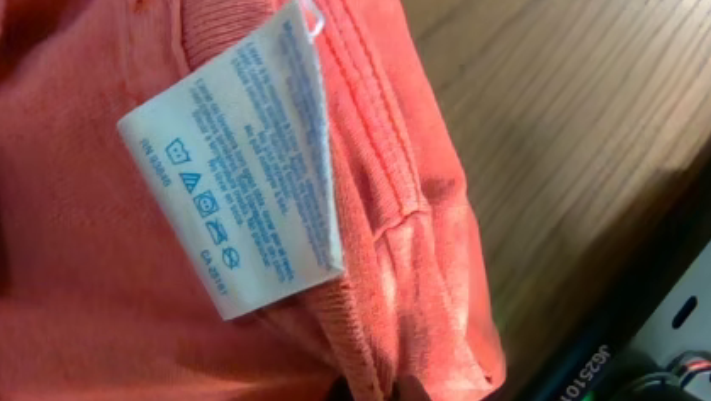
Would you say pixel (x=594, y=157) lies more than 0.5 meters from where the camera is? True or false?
False
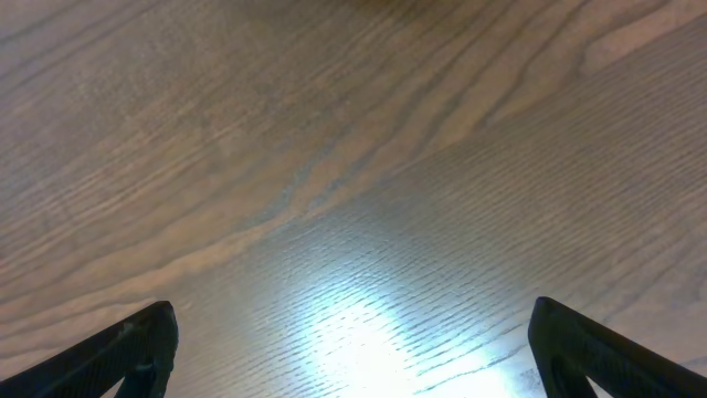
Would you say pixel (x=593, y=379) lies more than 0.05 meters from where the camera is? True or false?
True
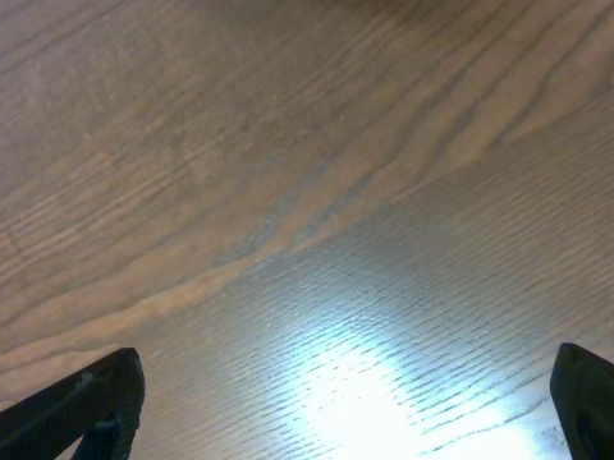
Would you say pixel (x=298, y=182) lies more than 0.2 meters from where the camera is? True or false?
True
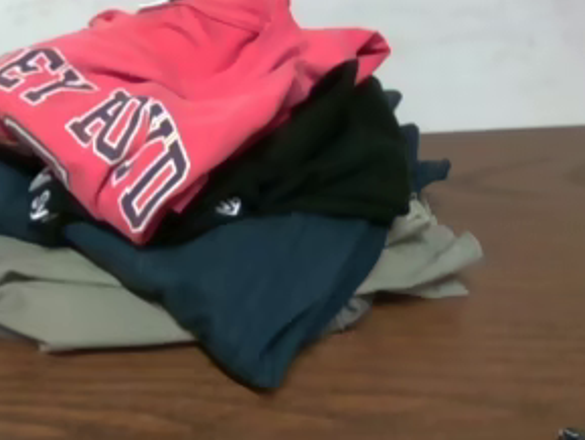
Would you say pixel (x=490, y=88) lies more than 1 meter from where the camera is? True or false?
False
